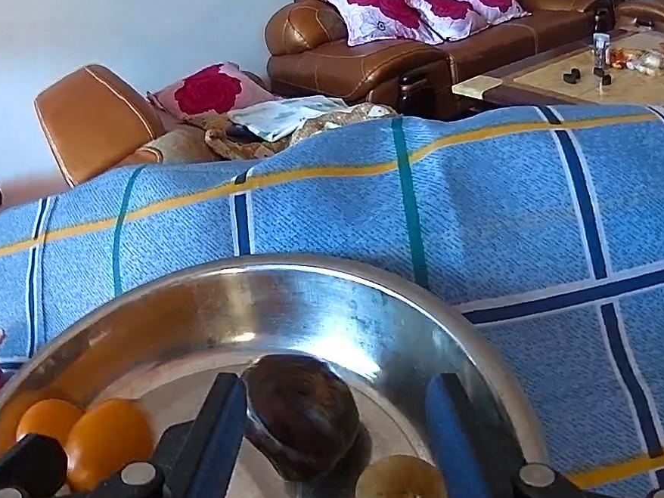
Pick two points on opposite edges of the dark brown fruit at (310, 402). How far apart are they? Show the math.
True span: about 3.8 cm
Endpoints: (256, 449), (340, 377)
Apparent span = sqrt((340 - 256)^2 + (449 - 377)^2) = 111 px
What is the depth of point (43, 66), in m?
1.822
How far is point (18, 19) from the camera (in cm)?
164.5
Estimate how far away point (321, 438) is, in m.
0.145
